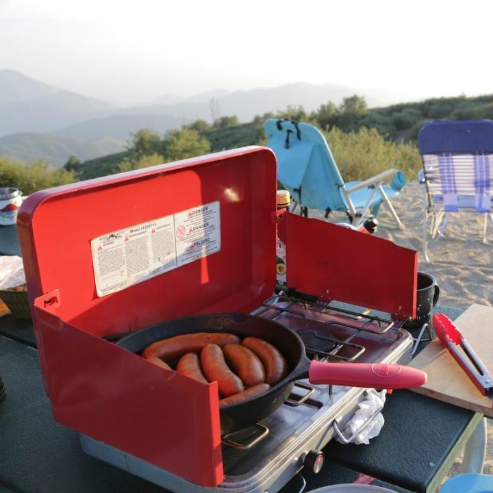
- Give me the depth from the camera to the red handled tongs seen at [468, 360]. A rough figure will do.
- 145 centimetres
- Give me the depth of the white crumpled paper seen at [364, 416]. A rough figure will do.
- 128 centimetres
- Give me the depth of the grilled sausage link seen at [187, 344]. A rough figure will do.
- 130 centimetres
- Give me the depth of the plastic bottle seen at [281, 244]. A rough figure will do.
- 166 centimetres
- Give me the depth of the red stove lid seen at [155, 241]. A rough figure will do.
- 137 centimetres
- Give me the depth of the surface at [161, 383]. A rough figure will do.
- 106 centimetres
